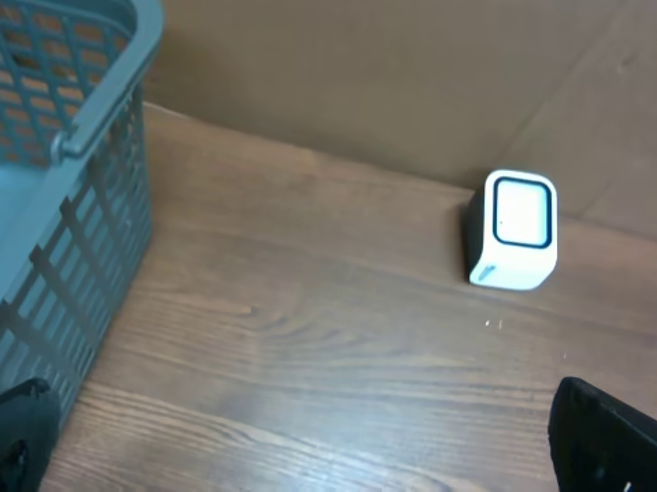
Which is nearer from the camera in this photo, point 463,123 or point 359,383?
point 359,383

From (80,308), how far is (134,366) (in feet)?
0.45

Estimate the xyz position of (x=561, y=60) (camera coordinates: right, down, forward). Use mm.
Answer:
(236, -189, 468)

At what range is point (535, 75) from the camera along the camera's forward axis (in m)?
0.49

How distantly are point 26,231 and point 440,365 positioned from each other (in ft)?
1.40

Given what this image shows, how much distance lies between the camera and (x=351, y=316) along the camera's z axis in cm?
51.4

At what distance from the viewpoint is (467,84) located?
0.51 m

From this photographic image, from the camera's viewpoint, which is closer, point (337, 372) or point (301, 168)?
point (337, 372)

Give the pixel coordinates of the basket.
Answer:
(63, 205)

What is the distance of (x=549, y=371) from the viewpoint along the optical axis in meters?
0.52

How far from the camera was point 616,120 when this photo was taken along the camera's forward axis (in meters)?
0.51

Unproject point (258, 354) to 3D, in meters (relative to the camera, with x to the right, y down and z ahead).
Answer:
(-0.076, 0.117, 0.472)

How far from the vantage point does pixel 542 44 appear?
18.03 inches

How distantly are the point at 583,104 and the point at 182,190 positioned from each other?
477 millimetres

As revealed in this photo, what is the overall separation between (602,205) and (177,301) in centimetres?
56.8

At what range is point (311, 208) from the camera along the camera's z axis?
581mm

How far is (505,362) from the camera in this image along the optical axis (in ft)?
1.70

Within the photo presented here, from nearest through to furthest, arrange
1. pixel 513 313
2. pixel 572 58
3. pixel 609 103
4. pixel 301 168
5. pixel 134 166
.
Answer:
pixel 134 166 < pixel 572 58 < pixel 609 103 < pixel 513 313 < pixel 301 168
